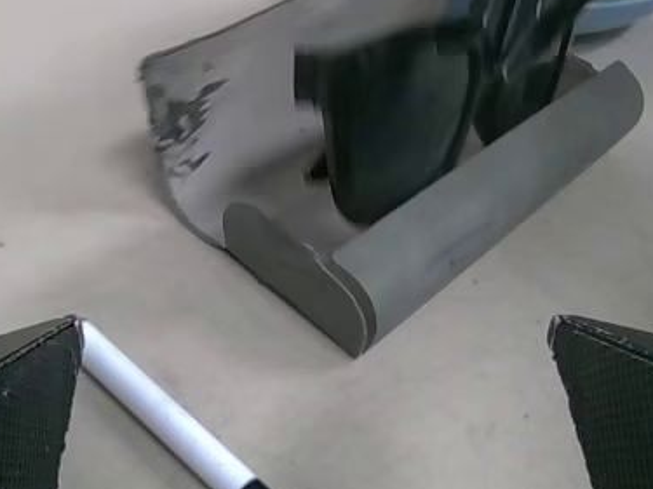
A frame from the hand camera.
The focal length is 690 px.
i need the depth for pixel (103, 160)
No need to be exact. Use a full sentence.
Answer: Pixel (103, 160) appears at a camera distance of 0.24 meters.
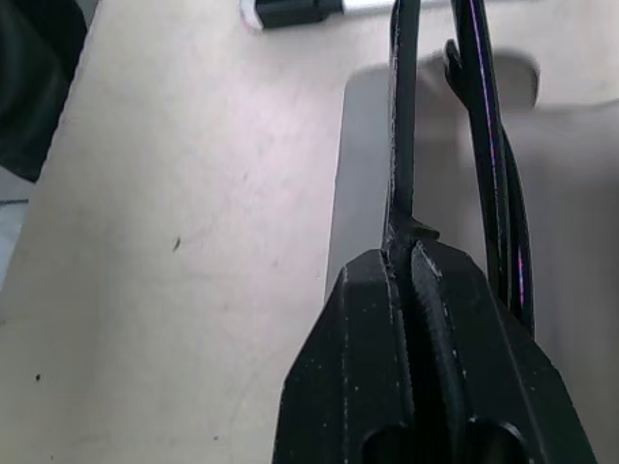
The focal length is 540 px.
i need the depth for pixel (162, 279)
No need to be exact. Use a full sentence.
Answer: Pixel (162, 279) appears at a camera distance of 0.19 meters.
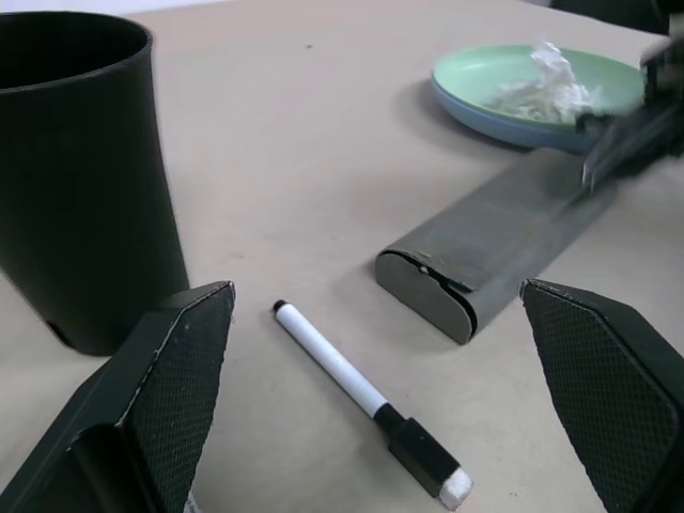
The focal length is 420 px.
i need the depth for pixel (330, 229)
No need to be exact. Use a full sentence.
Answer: Pixel (330, 229) appears at a camera distance of 0.25 meters.
